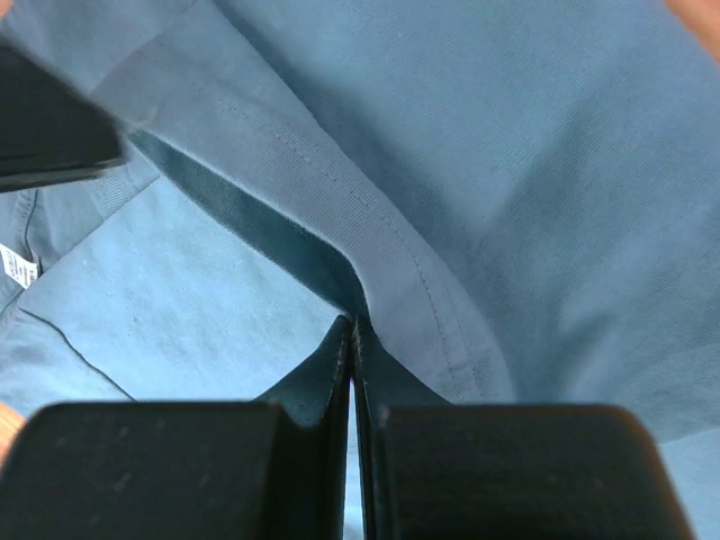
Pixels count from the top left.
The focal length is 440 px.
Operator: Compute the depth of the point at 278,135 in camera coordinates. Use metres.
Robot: 0.119 m
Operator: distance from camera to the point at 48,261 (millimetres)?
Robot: 214 mm
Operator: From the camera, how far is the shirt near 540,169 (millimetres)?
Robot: 130 mm
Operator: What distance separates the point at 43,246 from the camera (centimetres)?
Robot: 21.2 cm
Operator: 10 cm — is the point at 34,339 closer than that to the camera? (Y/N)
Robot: N
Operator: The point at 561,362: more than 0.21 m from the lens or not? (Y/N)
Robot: N
